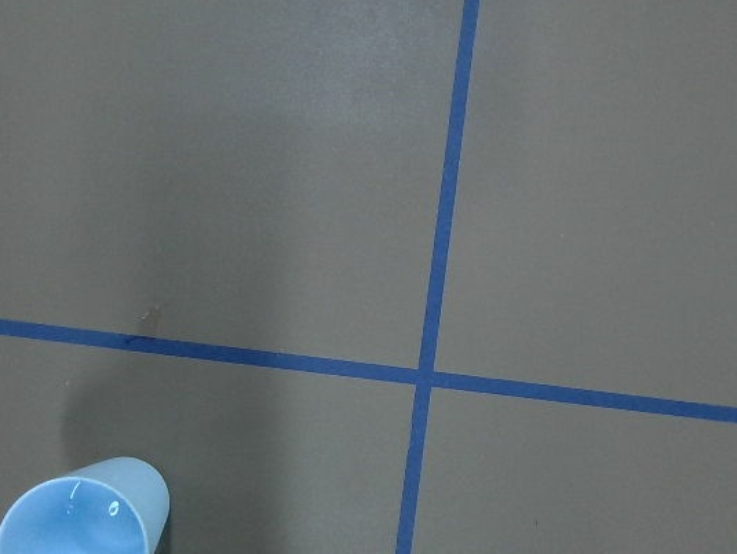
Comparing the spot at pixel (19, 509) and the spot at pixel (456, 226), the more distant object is the spot at pixel (456, 226).
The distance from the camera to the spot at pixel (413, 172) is 41.5 centimetres.
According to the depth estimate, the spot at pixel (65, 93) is 40.4 centimetres from the camera.
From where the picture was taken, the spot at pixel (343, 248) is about 41.1 centimetres away.
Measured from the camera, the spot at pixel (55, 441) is 39.9 centimetres away.
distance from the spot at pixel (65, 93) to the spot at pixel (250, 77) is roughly 11.9 centimetres
